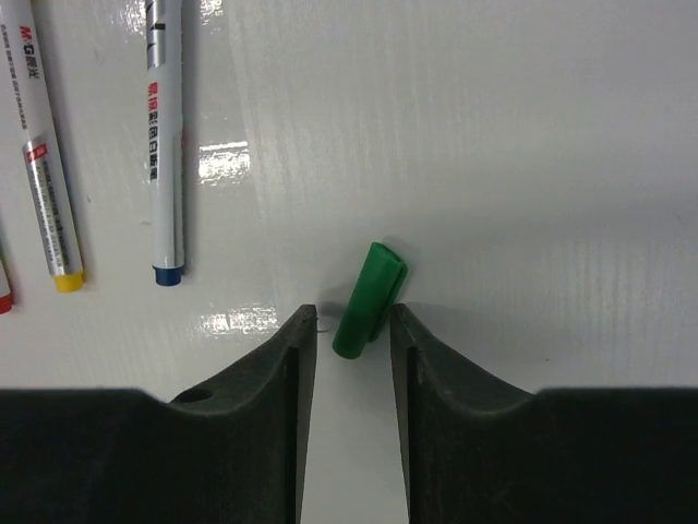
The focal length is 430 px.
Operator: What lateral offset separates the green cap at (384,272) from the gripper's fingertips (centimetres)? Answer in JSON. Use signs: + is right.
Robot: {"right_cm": 1.0}
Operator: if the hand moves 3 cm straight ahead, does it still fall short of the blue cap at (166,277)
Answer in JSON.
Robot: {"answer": false}
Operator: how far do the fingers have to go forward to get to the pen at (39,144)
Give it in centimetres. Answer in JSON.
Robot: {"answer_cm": 4.2}
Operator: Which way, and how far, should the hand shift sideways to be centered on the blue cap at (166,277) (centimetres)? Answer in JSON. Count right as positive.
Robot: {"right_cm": -6.6}
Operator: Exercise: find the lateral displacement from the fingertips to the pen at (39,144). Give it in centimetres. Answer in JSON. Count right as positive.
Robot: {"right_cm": -10.7}
